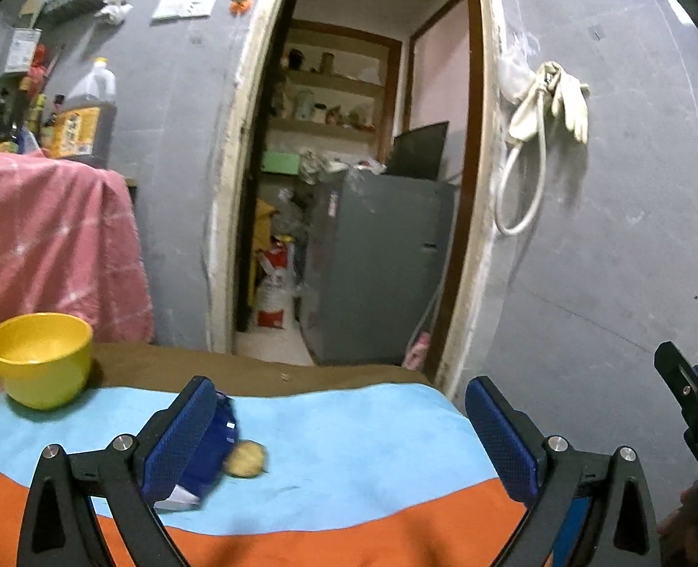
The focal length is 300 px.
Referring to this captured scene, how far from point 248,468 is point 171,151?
66.3 centimetres

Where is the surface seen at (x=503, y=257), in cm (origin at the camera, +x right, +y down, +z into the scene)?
(47.3, -8.2, 82.8)

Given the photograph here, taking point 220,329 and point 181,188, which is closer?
point 181,188

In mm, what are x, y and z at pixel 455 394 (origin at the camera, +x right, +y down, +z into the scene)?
(376, 384, 945)

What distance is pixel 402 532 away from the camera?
140 millimetres

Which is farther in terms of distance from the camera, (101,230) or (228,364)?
(101,230)

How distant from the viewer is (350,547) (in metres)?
0.131

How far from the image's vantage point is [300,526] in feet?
0.482

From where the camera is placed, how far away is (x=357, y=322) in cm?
120.4

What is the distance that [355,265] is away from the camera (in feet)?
3.703

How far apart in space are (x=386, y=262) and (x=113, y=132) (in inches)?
40.27

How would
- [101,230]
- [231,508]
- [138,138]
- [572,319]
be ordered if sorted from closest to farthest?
[231,508] < [101,230] < [138,138] < [572,319]

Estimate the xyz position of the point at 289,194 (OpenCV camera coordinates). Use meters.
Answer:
(-0.329, -0.496, 1.593)

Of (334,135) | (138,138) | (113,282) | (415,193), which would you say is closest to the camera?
(113,282)

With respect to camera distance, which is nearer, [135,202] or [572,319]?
[135,202]

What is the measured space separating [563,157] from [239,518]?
3.172 ft

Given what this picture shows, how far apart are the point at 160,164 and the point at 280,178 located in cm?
118.4

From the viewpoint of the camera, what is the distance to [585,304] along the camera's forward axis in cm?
56.0

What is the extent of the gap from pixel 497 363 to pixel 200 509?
929 mm

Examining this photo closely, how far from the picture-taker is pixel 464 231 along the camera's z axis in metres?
0.875

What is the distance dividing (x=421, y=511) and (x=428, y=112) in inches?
68.55

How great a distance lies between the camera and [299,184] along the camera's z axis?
1.659 metres

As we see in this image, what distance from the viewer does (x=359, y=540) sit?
0.137m
